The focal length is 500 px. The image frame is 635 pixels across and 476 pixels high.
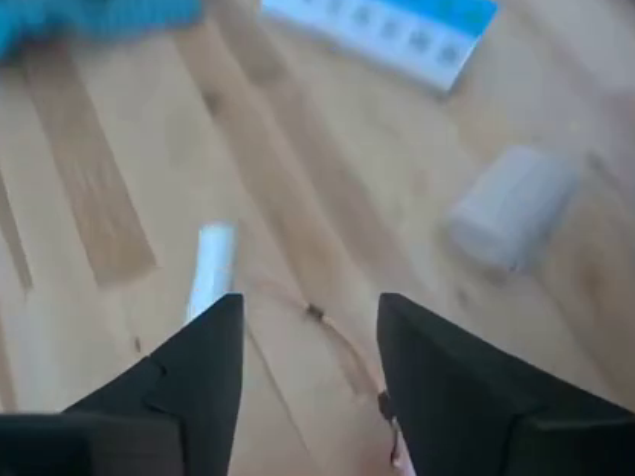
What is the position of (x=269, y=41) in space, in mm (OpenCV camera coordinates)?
(-45, -178, 443)

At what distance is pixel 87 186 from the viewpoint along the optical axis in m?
0.382

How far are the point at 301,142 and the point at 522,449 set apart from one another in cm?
36.6

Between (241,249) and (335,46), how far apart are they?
0.208 m

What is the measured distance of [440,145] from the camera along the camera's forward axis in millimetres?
415

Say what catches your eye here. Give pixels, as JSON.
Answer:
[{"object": "thin cable", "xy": [350, 342]}]

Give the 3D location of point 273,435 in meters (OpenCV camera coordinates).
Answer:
(-0.030, 0.131, 0.329)

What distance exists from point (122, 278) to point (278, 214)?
0.128 meters

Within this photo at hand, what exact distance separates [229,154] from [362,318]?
168 mm

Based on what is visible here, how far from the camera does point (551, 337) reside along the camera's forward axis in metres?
0.365

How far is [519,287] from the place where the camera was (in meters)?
0.376

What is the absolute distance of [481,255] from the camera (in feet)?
1.226

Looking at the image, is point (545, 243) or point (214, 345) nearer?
point (214, 345)

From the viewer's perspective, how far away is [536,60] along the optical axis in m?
0.451

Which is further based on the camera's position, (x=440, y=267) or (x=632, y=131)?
(x=632, y=131)

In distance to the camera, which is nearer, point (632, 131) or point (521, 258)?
point (521, 258)

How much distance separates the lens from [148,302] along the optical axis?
13.93 inches

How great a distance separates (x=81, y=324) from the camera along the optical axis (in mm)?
345
